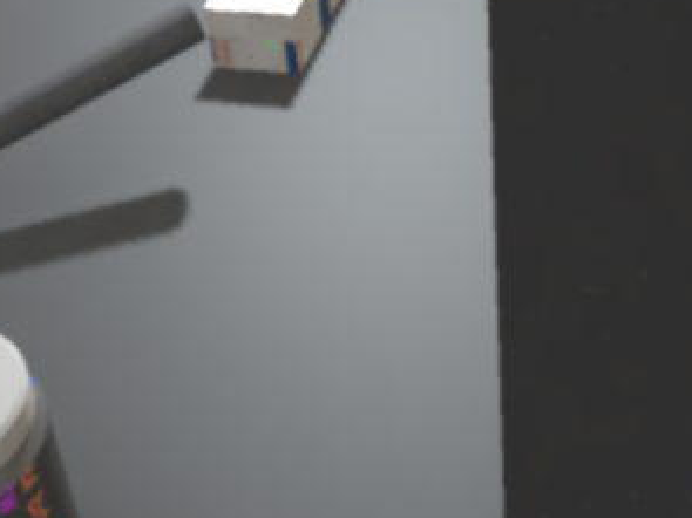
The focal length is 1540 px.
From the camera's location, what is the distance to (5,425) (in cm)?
50.2

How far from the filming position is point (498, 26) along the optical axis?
318 mm

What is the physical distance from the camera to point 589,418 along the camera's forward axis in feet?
1.27

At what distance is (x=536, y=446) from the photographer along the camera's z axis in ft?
1.31

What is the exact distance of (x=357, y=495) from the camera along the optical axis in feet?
1.96
